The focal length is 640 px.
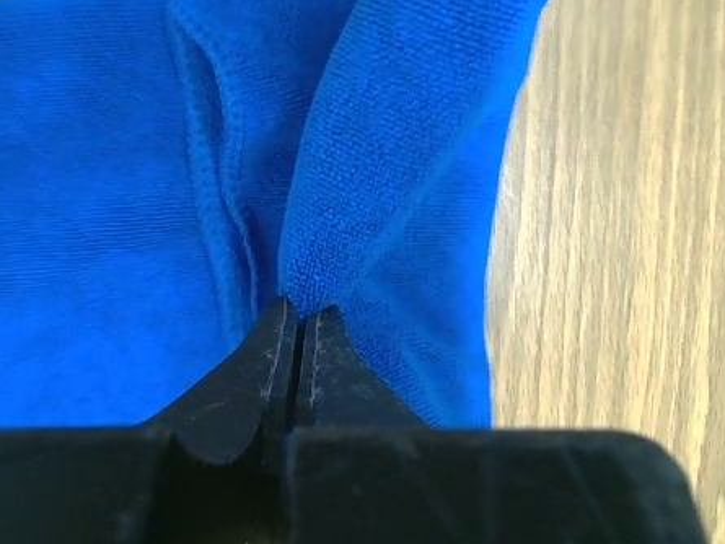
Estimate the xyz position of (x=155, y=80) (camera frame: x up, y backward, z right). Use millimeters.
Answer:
(52, -168, -56)

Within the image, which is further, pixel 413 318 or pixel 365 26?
pixel 413 318

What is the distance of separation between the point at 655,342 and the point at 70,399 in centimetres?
19.7

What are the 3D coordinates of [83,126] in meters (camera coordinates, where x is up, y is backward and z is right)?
(0.040, -0.168, -0.076)

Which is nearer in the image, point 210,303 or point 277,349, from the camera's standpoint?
point 277,349

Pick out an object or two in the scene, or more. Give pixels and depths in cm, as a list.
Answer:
- towel [399, 103]: 14.8 cm

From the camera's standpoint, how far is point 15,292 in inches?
7.07

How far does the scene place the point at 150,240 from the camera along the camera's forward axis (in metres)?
0.18

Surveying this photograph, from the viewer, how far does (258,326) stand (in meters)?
0.12

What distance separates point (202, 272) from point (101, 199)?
35 mm

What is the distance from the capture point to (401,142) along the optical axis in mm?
151

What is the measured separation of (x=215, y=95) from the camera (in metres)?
0.17

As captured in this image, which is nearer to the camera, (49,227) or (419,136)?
(419,136)

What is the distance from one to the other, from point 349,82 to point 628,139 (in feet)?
0.34

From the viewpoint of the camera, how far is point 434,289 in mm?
186

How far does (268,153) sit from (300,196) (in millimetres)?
28

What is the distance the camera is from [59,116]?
166mm

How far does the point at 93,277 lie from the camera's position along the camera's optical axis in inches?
7.18
